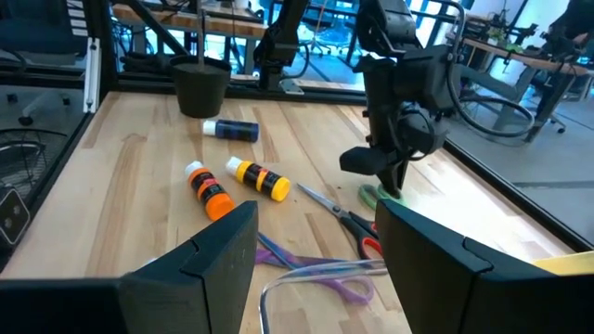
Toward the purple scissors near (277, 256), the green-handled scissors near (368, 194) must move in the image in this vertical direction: down.
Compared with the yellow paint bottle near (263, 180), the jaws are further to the right in the image.
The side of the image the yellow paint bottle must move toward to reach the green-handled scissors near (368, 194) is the right.
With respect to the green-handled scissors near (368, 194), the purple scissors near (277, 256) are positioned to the left in the frame.
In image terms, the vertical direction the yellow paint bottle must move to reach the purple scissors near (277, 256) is down.
